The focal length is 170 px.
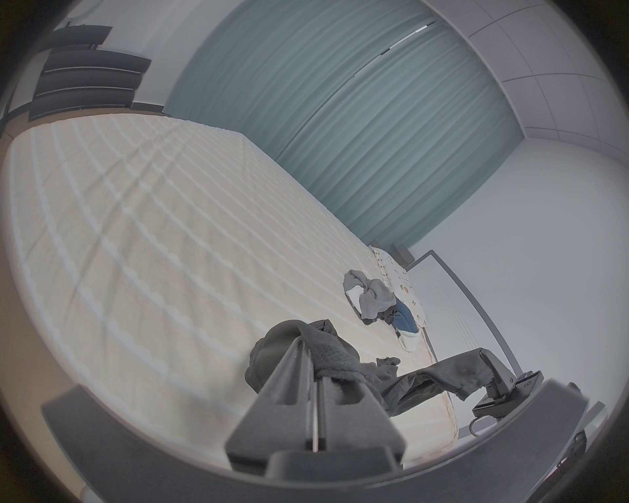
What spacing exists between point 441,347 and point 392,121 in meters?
1.852

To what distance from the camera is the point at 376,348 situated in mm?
524

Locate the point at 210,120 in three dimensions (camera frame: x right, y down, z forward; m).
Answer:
(-1.063, -1.354, 1.309)

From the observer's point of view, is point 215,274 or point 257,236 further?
point 257,236

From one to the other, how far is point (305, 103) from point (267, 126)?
0.406 m

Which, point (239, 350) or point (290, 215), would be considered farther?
point (290, 215)

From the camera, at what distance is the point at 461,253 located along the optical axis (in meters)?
1.200

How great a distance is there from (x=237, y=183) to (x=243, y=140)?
0.730m

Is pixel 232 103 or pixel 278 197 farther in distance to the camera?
pixel 232 103

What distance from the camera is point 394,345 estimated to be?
63.1cm

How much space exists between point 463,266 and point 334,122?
1655 millimetres

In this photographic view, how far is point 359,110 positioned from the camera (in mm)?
1210

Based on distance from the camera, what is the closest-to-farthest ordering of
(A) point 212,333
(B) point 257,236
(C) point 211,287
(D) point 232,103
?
(A) point 212,333 → (C) point 211,287 → (B) point 257,236 → (D) point 232,103

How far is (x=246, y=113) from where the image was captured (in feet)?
4.200

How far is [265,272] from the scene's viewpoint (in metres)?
0.399

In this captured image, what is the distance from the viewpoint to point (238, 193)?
54.5cm

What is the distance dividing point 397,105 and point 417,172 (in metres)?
0.662

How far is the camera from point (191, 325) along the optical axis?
8.11 inches

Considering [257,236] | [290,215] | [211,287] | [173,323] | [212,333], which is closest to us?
[173,323]

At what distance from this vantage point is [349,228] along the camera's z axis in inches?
70.17

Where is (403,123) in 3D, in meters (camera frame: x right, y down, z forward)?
(0.826, -1.166, 1.216)

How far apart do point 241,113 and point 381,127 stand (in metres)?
1.324

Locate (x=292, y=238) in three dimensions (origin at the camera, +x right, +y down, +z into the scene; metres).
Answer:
(-0.075, -0.045, 0.612)
